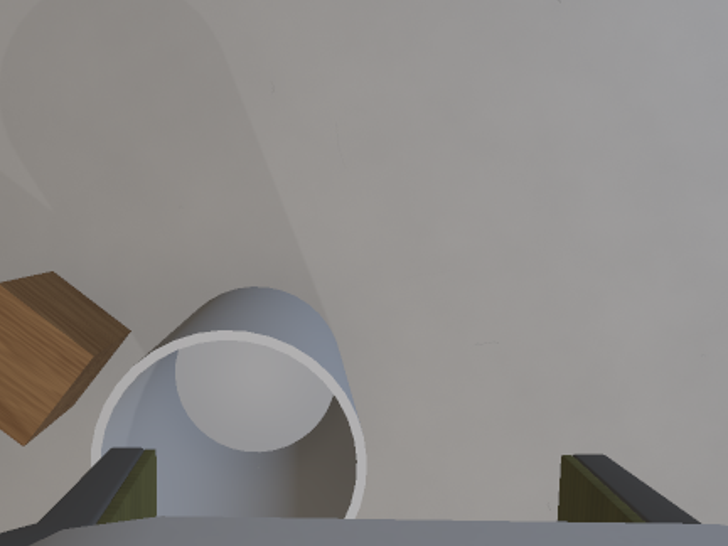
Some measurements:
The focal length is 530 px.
Question: What is the distance between point column 528, row 145 and the mug at column 243, row 413, measured point to point (cm)? No need to be exact.
Answer: 19 centimeters

Question: What is the distance between point column 160, row 233 and the cube at column 29, row 353, measured point to point (cm)? No need to be exact.
Answer: 8 centimeters

Question: What is the distance between point column 326, row 76 and point column 105, row 182, measured point to point (cm)? No need to be exact.
Answer: 12 centimeters

Question: What is the distance between point column 81, row 459 and point column 14, row 390, measured point to point (cm)? No need to be exact.
Answer: 7 centimeters

Question: Is the mug at column 243, row 413 nearer to the camera than the cube at column 29, row 353, or the other way round?
Answer: the cube

Question: Compute the depth of point column 626, row 177 in camera coordinates. Give it in cm. No need to be exact.
Answer: 27 centimeters

Question: the depth at point column 160, row 233 (cm)? No need to be exact.
Answer: 25 centimeters

